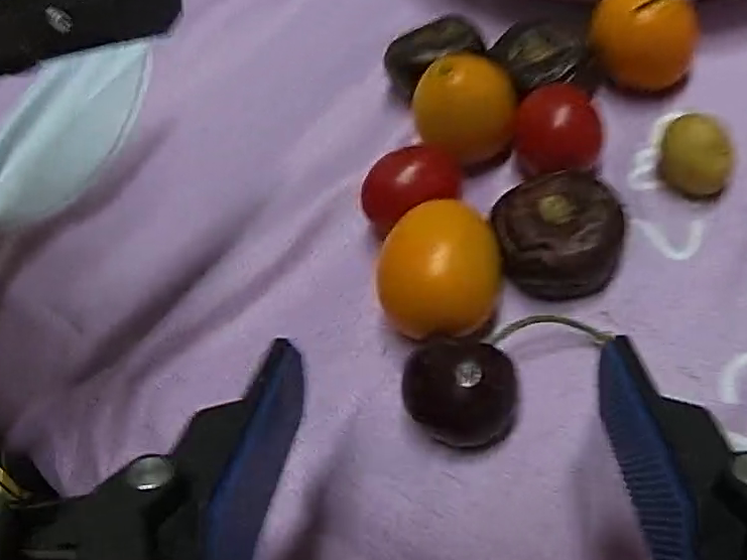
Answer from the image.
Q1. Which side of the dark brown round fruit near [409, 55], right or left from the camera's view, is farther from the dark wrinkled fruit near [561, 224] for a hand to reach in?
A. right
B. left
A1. B.

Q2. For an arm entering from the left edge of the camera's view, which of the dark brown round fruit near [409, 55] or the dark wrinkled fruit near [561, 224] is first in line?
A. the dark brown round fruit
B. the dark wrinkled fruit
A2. A.

